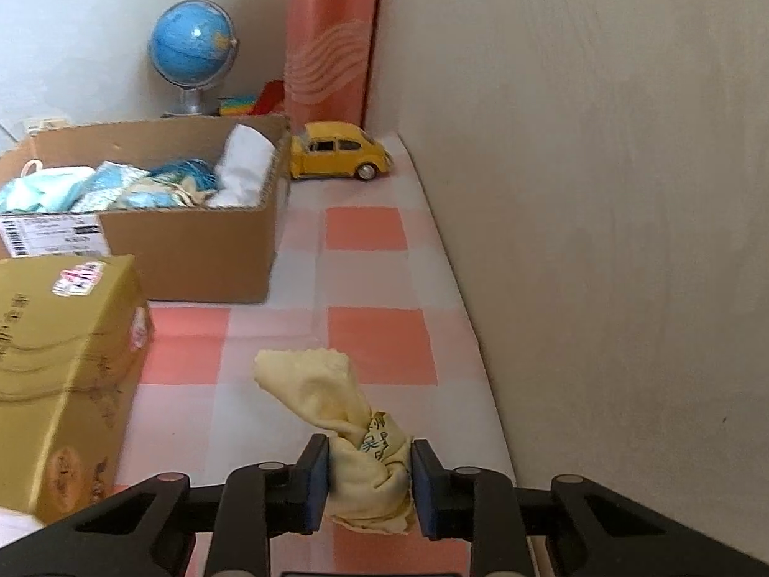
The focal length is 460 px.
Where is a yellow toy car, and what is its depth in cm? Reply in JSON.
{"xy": [326, 148], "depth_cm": 36.0}
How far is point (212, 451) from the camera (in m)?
0.20
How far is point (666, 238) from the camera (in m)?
0.11
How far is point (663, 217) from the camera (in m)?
0.12
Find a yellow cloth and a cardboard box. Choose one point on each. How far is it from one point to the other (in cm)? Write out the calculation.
Yellow cloth: at (316, 385), depth ≈ 13.6 cm
Cardboard box: at (191, 255), depth ≈ 23.1 cm
Difference in the image plane ≈ 9.9 cm
Depth difference = 23.1 - 13.6 = 9.5 cm
Straight-line distance = √(difference in the image plane² + depth difference²) = √(9.9² + 9.5²) = 13.7 cm
